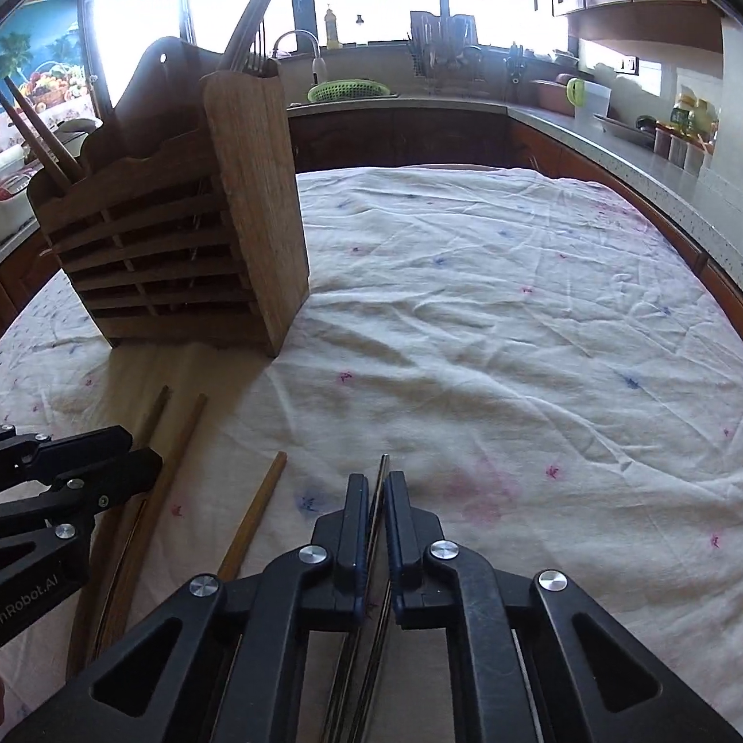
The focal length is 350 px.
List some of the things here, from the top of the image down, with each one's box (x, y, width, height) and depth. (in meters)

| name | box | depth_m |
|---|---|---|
| wooden utensil holder | [28, 71, 281, 284] | 0.126 |
| wooden chopstick | [87, 394, 120, 269] | 0.089 |
| wooden chopstick | [217, 451, 70, 131] | 0.108 |

